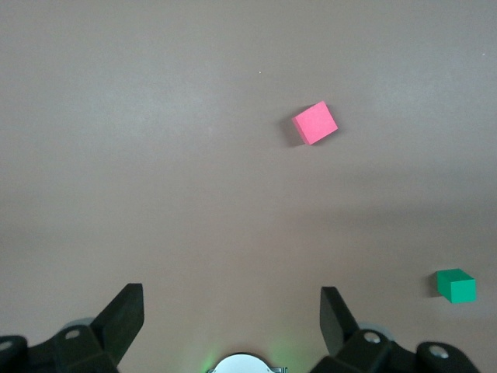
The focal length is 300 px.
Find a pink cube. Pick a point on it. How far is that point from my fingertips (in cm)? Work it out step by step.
Where the fingertips would meet: pixel (232, 303), depth: about 16.4 cm
Pink cube: pixel (315, 122), depth: about 55.5 cm
Forward = object depth - fingertip depth = 55.5 - 16.4 = 39.1 cm
Right of the fingertips: about 13.0 cm
Down from the fingertips: about -18.7 cm
Distance = sqrt(forward^2 + right^2 + down^2) = sqrt(39.1^2 + 13.0^2 + (-18.7)^2) = 45.2 cm
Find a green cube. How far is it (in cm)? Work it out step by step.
Location: (457, 285)
Edge pixels: (455, 269), (455, 303)
Size in pixels = 303 - 269 = 34 px
Real size: about 7.3 cm
Depth = focal length * real size / size in pixels = 300 * 7.3 / 34 = 64.4 cm
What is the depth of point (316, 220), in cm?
64.9
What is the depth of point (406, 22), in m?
0.572
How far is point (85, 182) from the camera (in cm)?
64.8
